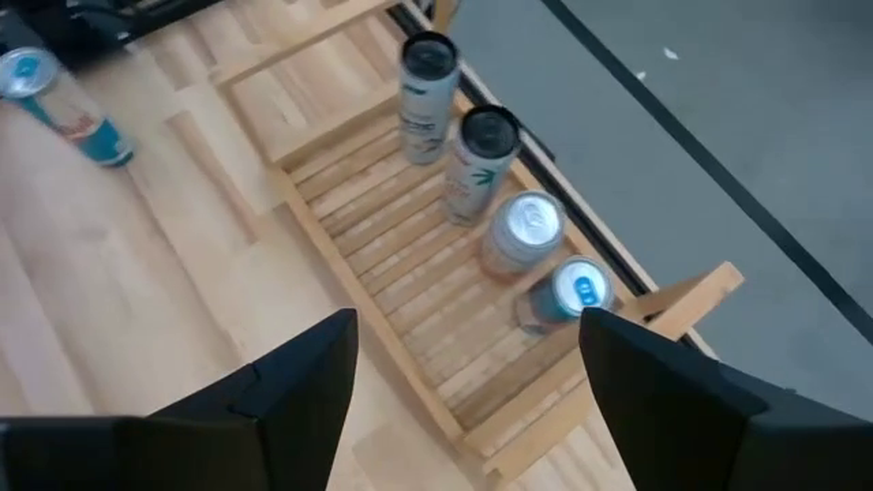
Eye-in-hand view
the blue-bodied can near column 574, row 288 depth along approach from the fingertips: 24 cm
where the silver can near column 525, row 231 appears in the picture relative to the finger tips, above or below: Above
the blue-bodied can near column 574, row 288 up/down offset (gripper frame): Down 10 cm
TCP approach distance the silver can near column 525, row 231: 28 cm
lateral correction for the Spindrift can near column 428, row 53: Left
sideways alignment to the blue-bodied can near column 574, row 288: Right 11 cm
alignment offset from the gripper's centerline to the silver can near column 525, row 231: Right 7 cm, down 7 cm
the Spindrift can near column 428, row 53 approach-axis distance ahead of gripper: 35 cm
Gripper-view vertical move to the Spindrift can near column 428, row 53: Up
